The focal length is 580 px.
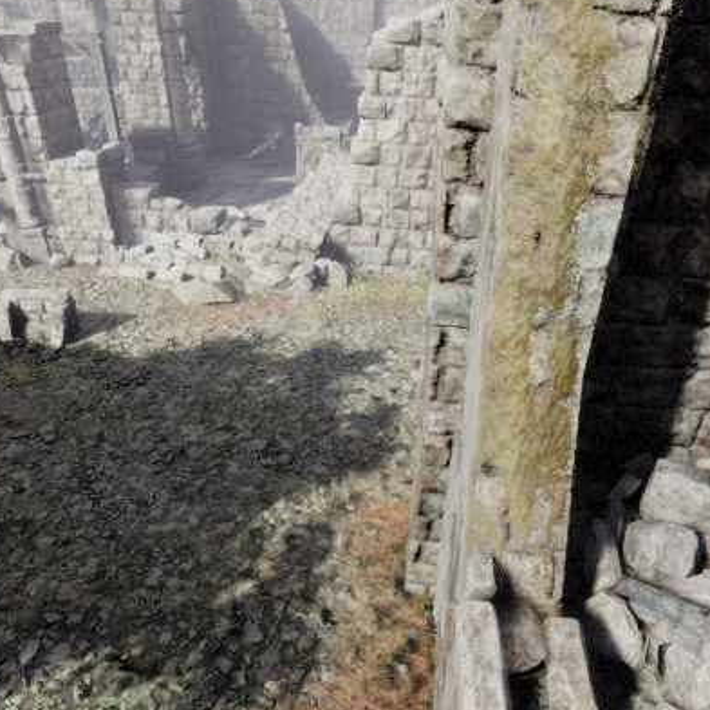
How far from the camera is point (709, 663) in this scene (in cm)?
327

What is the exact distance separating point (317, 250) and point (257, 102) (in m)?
11.5

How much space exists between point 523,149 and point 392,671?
188 inches

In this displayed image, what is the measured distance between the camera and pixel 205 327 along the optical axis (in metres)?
11.7

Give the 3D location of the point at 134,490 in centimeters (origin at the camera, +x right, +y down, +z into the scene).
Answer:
(-285, 178, 759)

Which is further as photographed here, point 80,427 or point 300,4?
point 300,4

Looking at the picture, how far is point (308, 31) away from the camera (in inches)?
1182

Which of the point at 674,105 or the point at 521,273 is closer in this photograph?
the point at 521,273

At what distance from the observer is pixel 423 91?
12299 mm

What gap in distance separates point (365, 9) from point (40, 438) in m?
27.3

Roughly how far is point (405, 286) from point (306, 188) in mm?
3772

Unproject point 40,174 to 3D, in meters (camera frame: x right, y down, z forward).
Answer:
(-7.28, -4.17, 13.97)

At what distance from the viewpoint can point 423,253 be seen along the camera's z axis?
46.3 feet

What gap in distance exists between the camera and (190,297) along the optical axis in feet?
41.2

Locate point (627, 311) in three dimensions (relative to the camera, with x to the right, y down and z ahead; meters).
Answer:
(2.21, -0.34, 4.60)

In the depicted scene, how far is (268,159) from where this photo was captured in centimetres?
2181

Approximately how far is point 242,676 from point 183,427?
4.26 meters

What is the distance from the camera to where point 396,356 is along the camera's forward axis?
424 inches

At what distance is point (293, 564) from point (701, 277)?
16.4ft

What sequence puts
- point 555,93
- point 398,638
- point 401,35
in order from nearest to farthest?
point 555,93 < point 398,638 < point 401,35

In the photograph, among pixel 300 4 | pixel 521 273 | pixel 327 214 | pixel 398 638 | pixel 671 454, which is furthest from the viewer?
pixel 300 4

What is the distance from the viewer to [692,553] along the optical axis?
12.8 ft

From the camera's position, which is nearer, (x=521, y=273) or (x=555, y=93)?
(x=555, y=93)
